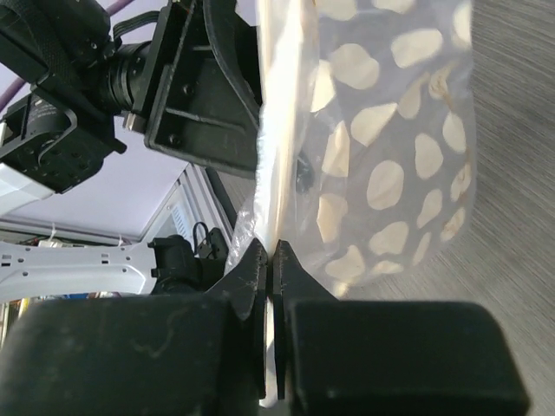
- How much farther away does pixel (185,286) sit than pixel (18,172)?
- 23.2 cm
- How far back from the lens is pixel (224,74)?
- 18.9 cm
- What's the range from the camera to pixel (85,95)?
- 23.6 cm
- Estimate, in the real 3D scene, the distance from pixel (180,239) to pixel (18,172).
- 28.7 cm
- Pixel (22,253): less than 18 cm from camera? Answer yes or no.
- no
- Tell me the distance between pixel (22,253) and pixel (85,95).
- 26.5 cm
- I want the depth gap: how far behind pixel (20,28) is pixel (180,239)?
- 34.5 cm
